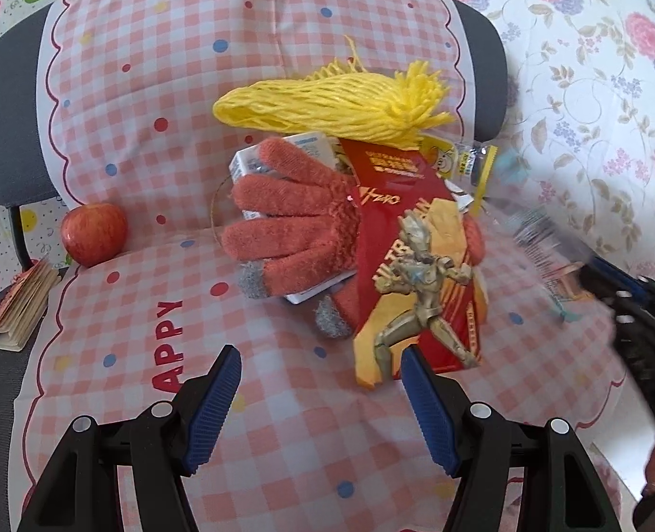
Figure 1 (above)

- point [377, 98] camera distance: 16.2 centimetres.
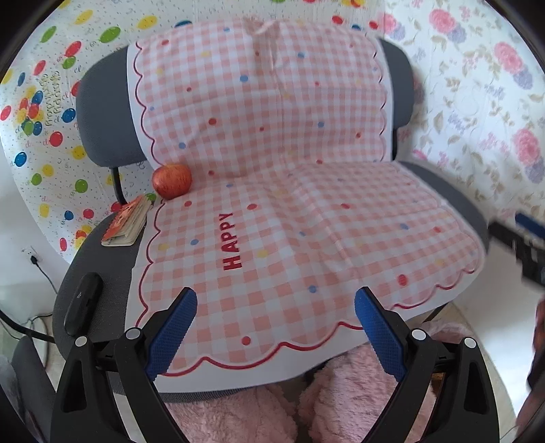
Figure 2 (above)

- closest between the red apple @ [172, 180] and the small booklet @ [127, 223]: The small booklet.
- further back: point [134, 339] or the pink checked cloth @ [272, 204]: The pink checked cloth @ [272, 204].
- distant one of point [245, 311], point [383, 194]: Point [383, 194].
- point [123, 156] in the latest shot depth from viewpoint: 33.3 centimetres.
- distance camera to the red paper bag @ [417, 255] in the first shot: 18.0 centimetres.
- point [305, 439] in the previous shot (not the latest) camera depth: 12.3 centimetres.
